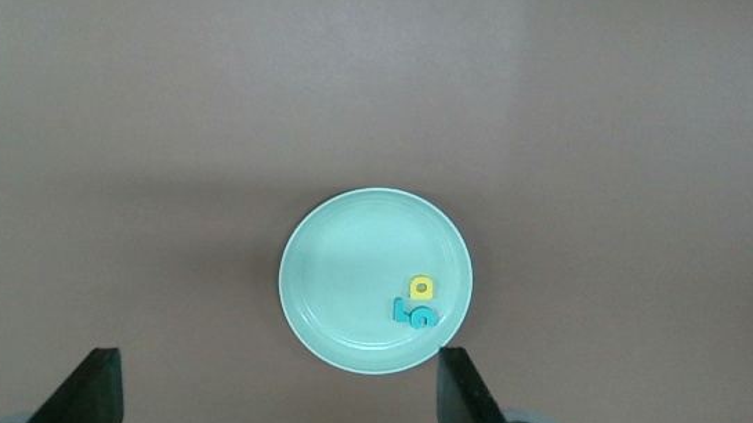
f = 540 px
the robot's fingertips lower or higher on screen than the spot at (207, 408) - higher
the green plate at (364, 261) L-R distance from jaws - right 6.1 cm
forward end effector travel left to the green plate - 39.6 cm
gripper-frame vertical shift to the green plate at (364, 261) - down 8.4 cm
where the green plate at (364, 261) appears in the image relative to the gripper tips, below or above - above
